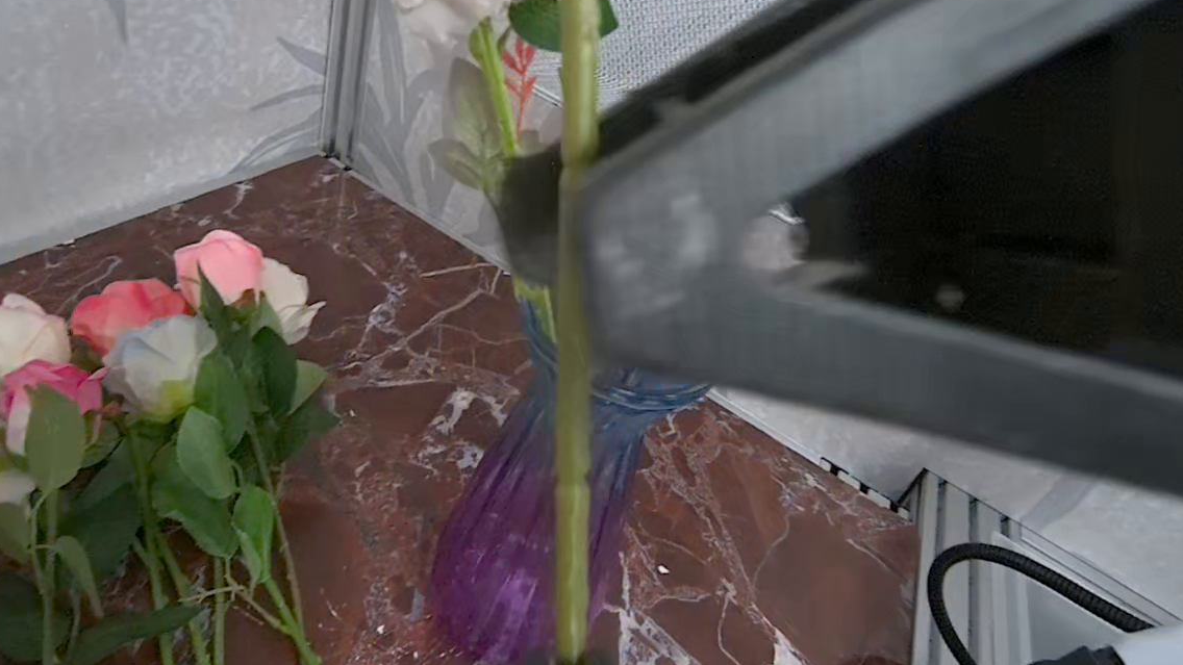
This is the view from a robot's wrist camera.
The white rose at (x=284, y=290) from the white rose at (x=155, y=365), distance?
11.4 cm
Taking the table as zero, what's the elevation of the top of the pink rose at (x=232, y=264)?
10.3 cm
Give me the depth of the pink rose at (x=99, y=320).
46.4 cm
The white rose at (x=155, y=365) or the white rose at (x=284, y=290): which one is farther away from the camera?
the white rose at (x=284, y=290)
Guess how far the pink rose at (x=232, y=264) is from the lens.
46.5 cm
